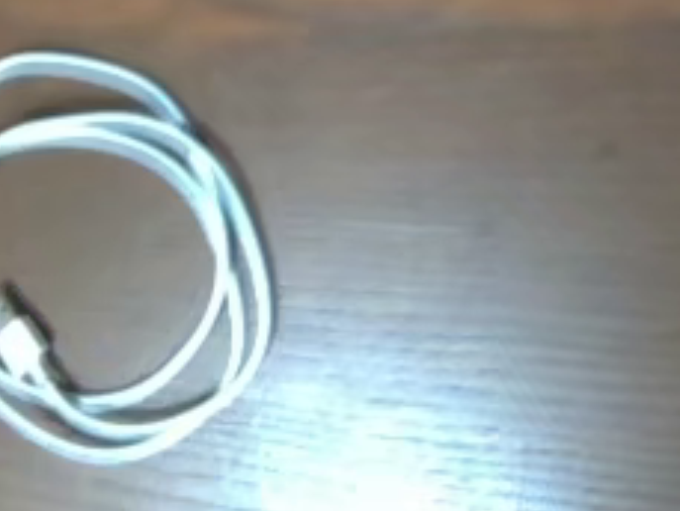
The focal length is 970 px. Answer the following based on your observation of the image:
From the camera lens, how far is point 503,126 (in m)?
0.269

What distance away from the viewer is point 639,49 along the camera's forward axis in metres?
0.256

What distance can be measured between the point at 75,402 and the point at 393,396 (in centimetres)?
10.8

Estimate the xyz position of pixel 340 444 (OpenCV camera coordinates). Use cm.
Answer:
(0.0, 5.7, 29.9)

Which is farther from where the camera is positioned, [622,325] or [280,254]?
[280,254]

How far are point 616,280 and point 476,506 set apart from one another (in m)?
0.079

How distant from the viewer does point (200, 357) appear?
306 millimetres

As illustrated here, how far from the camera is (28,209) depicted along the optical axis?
0.312 m

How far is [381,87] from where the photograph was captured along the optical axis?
276mm

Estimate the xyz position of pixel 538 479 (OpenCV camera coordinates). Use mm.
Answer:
(57, 64, 284)

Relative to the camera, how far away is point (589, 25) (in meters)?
0.258

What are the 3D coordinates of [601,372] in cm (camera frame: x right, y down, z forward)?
(7.3, 3.2, 27.4)

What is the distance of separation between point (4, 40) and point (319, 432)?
0.525 ft

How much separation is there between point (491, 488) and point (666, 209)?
9.5cm

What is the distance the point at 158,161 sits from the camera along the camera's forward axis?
0.974 feet

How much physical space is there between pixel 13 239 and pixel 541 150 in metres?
0.173

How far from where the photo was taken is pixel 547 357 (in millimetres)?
278

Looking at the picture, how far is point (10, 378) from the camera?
325 mm

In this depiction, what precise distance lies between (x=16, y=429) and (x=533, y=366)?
0.175 meters
